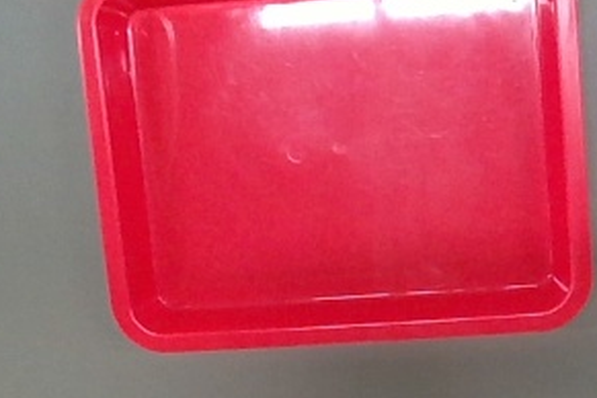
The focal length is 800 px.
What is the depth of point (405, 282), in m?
0.563
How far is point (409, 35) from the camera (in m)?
0.545
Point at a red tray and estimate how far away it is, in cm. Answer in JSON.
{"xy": [341, 132], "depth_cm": 55.5}
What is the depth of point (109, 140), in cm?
54.3
